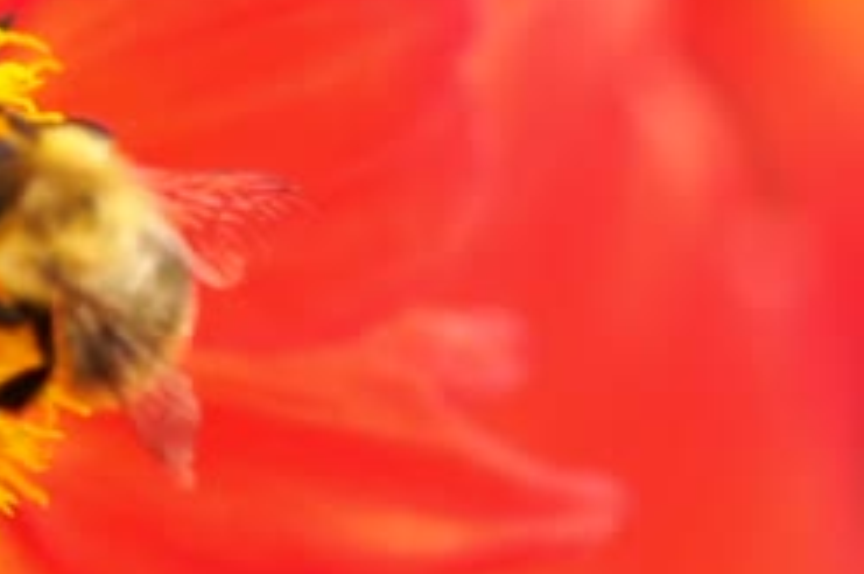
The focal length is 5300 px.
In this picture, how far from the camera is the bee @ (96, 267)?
227 millimetres.
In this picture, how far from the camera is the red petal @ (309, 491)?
246 millimetres.
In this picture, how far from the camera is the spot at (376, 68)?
244 millimetres.
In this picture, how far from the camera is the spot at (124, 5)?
239 millimetres.
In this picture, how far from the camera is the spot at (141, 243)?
228 millimetres.
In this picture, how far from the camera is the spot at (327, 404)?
247 millimetres.
